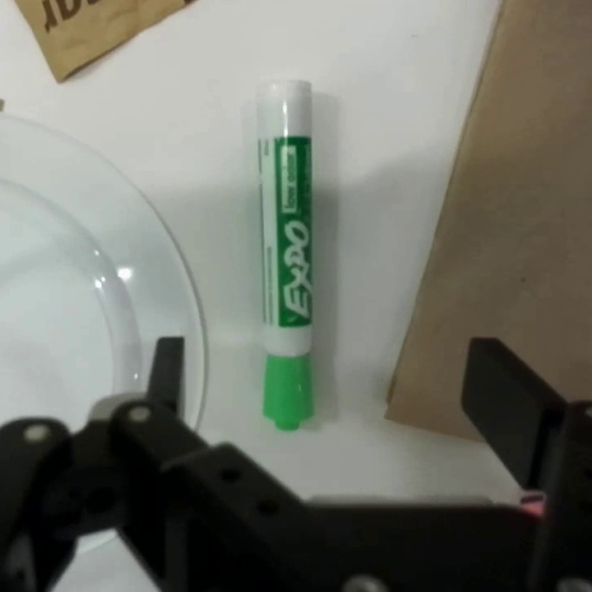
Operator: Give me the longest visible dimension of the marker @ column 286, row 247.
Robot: 12.0 cm
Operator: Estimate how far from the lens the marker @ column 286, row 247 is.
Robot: 20.2 cm
